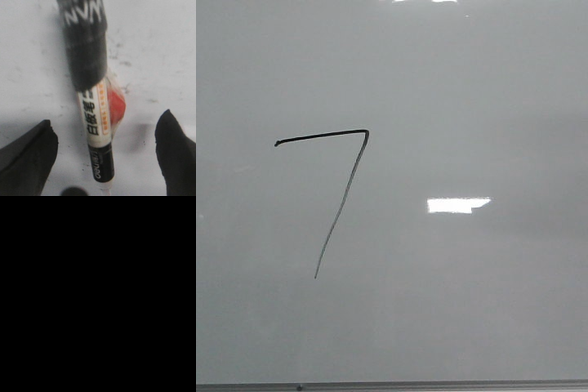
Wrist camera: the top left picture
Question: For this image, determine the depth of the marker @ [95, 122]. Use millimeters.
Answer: About 112 millimeters.

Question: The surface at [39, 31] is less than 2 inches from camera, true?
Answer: no

